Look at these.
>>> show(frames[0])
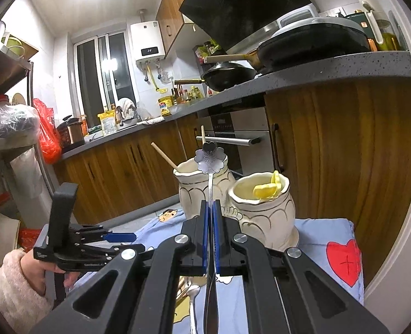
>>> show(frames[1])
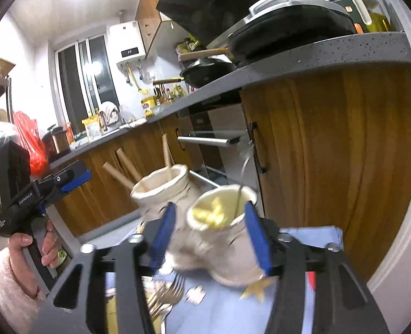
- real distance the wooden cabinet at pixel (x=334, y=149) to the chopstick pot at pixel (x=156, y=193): 31 centimeters.
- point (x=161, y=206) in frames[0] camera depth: 149 centimeters.
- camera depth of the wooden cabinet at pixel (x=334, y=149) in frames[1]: 25 centimeters.
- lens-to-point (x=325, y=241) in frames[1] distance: 19 centimeters.
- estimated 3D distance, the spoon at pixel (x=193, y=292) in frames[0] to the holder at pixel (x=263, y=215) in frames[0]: 15 centimeters.
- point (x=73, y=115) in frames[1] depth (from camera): 147 centimeters.
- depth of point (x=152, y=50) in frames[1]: 144 centimeters.
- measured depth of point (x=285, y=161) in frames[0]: 46 centimeters.
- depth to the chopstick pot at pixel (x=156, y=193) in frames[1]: 18 centimeters.
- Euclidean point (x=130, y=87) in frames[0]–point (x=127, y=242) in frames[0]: 193 centimeters.
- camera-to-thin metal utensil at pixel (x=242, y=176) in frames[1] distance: 59 centimeters.
